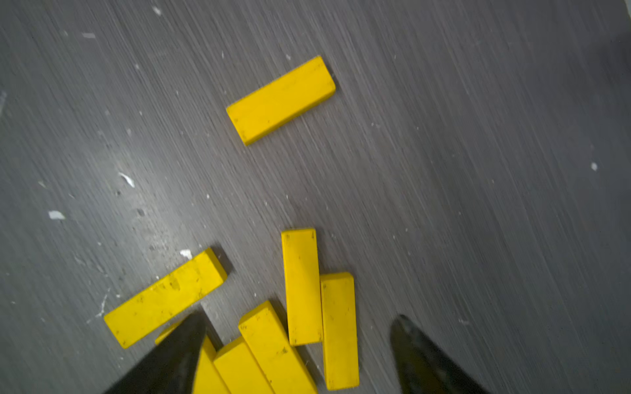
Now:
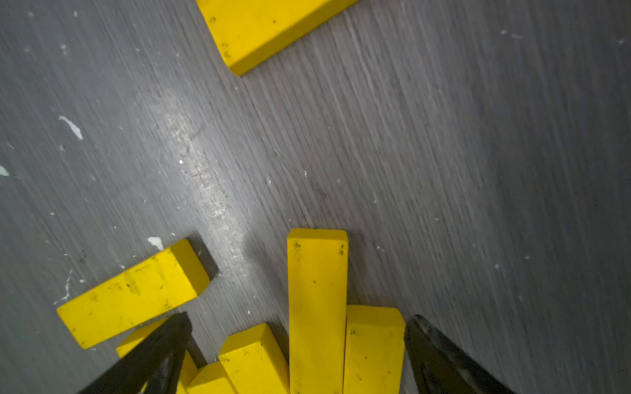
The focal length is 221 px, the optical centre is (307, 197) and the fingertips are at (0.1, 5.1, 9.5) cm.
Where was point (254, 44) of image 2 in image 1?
[259, 131]
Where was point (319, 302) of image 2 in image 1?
[303, 271]
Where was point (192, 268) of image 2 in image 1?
[217, 265]
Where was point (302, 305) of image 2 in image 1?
[293, 273]
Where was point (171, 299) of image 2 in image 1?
[204, 288]
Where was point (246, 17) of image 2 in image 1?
[255, 119]
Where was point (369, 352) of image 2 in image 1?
[335, 298]
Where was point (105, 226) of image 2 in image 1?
[145, 248]
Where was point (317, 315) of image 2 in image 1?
[303, 279]
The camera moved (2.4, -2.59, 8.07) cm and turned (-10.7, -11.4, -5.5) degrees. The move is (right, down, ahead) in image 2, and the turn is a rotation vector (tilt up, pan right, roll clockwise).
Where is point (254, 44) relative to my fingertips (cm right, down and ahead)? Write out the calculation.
In image 1: (259, 131)
Lens distortion: small
With the camera's turn undone = (259, 131) rotated by (10.7, 11.4, 5.5) degrees = (311, 82)
Disparity in x = 311 − 254 = 57 px
Pixels from centre = 311 − 307 = 4 px
Depth = (focal length × move right − pixels from centre × move ahead) / disparity = (221 × 2.4 − 4 × 8.07) / 57 = (530.4 − 32.28) / 57 = 498.12 / 57 = 8.7 cm
Right of the camera ≈ -2.1 cm
Down from the camera ≈ -5.7 cm
From the fingertips = (right, down, depth) − fingertips = (-2.1, -5.7, 8.7) − (0.1, 5.1, 9.5) = (-2.2, -10.8, -0.8) cm
If I closed now, would that point be between the fingertips? no
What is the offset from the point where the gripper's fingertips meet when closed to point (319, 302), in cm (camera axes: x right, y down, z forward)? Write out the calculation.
In image 1: (303, 271)
Lens distortion: small
With the camera's turn undone = (303, 271) rotated by (10.7, 11.4, 5.5) degrees = (342, 229)
Disparity in y = 229 − 302 = -73 px
Pixels from centre = 229 − 197 = 32 px
Depth = (focal length × move down − pixels from centre × move ahead) / disparity = (221 × (-2.59) − 32 × 8.07) / (-73) = (-572.39 − 258.24) / (-73) = -830.63 / (-73) = 11.4 cm
Right of the camera ≈ 0.6 cm
Down from the camera ≈ 5.1 cm
From the fingertips = (right, down, depth) − fingertips = (0.6, 5.1, 11.4) − (0.1, 5.1, 9.5) = (0.5, 0.0, 1.9) cm
If I closed now, would that point be between the fingertips? no
